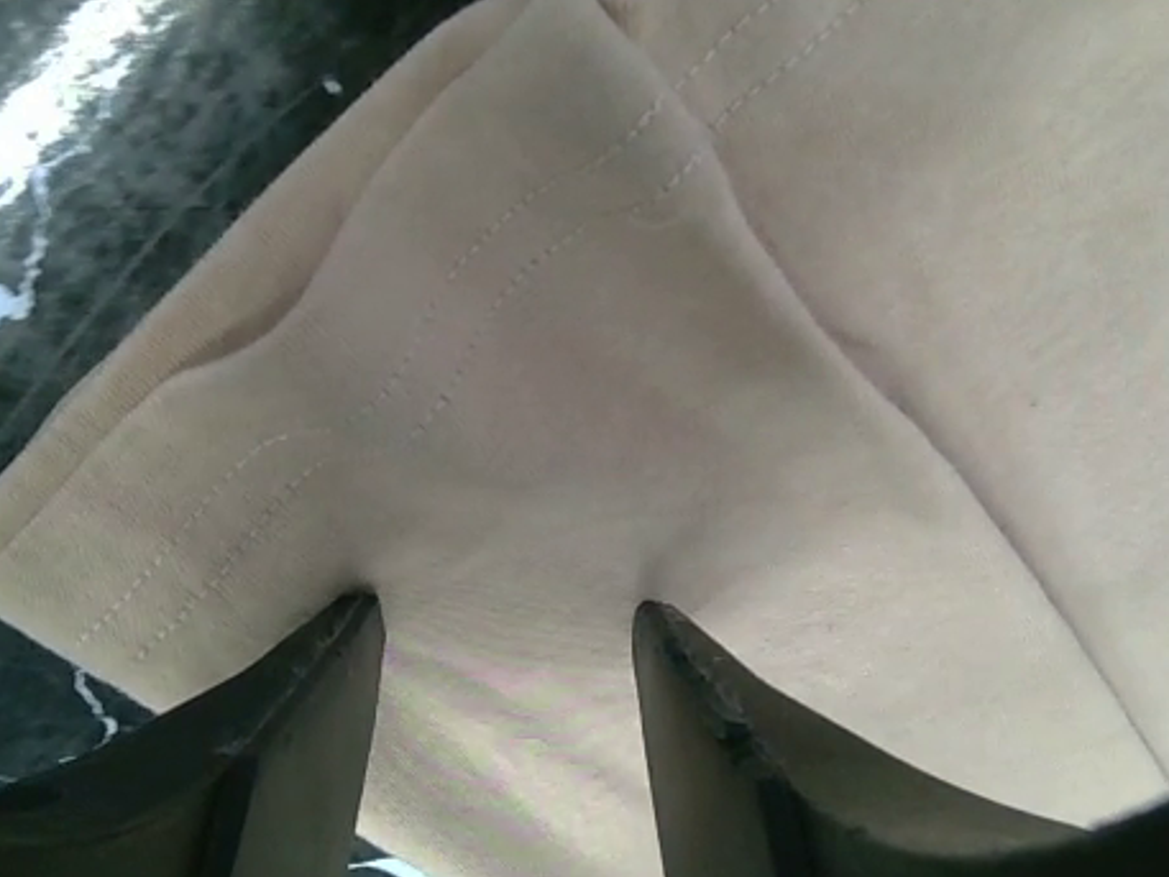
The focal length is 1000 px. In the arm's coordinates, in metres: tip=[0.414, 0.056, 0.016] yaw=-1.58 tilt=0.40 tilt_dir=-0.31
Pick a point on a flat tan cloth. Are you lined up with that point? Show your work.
Flat tan cloth: pixel (714, 341)
Where the gripper would land: (498, 620)
Error right in the picture ≈ 0.029 m
Error up in the picture ≈ 0.044 m
Picture right, in the arm's axes = (cos(yaw), sin(yaw)) = (cos(-1.58), sin(-1.58)) = (-0.009, -1.000)
Picture up, in the arm's axes = (-sin(yaw), cos(yaw)) = (1.000, -0.009)
Move = error right × picture right + error up × picture up = 0.029 × (-0.009, -1.000) + 0.044 × (1.000, -0.009) = (0.044, -0.029) m
New position = tip + move = (0.414, 0.056) + (0.044, -0.029) = (0.458, 0.027) m
Distance to move = √(0.044² + (-0.029)²) = 0.053 m
Lined up (within 0.02 m)? 0.053 ≥ 0.02, so no
